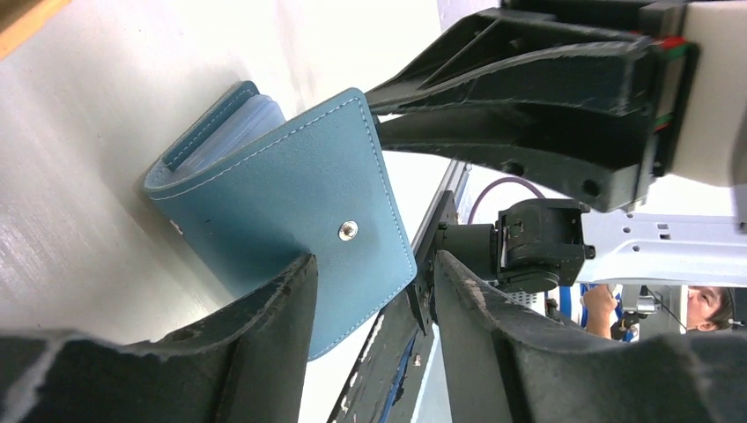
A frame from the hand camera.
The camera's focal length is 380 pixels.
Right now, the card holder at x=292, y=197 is 4.0 centimeters from the gripper tips.
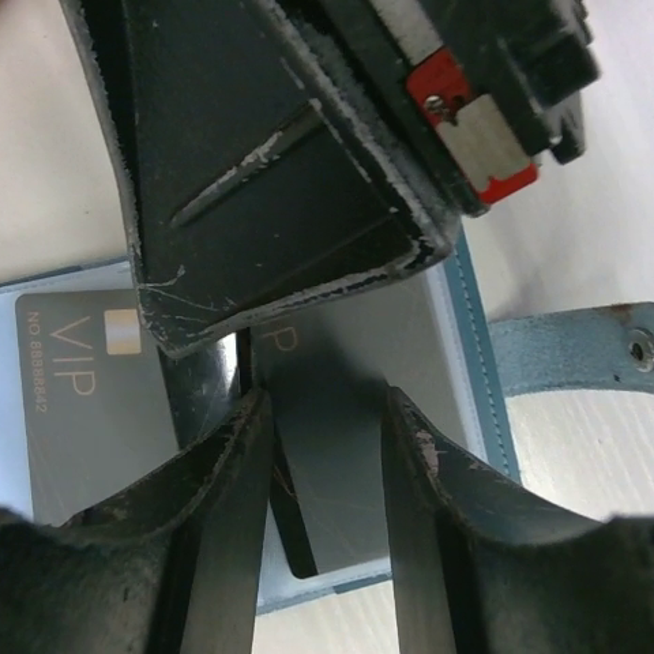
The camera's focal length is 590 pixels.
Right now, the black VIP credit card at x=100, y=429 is 5.5 centimeters from the gripper tips.
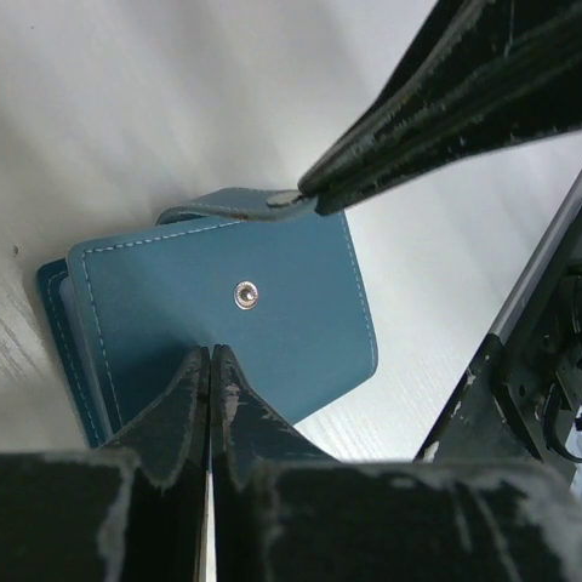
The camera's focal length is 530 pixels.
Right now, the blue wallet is 2.3 centimeters from the gripper tips.
